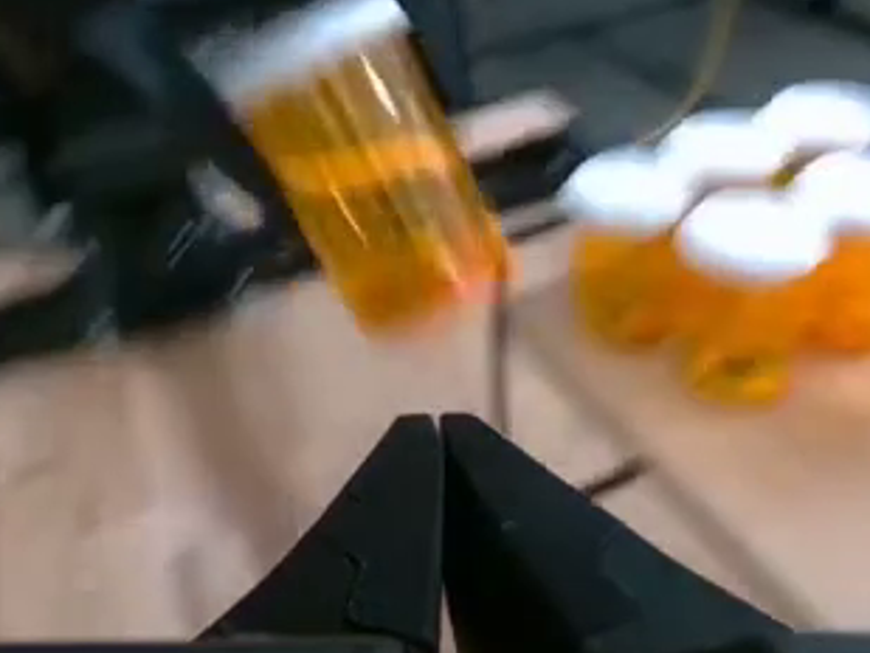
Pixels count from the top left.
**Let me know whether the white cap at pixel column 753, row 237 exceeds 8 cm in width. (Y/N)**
N

